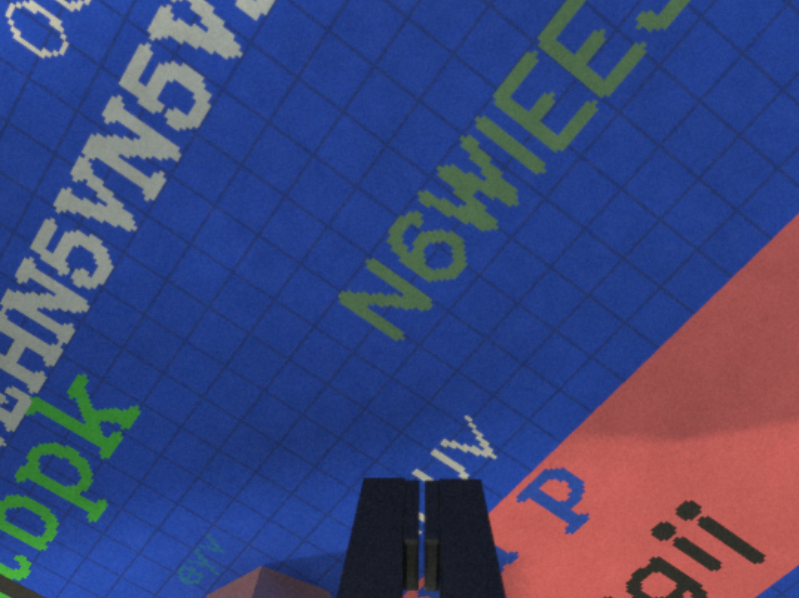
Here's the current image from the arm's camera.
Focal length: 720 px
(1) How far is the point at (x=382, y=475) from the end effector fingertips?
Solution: 16 mm
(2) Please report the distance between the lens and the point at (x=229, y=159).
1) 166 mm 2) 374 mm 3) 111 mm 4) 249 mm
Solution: 3) 111 mm
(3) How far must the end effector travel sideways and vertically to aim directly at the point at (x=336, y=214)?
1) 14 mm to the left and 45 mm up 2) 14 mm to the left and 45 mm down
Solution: 1) 14 mm to the left and 45 mm up
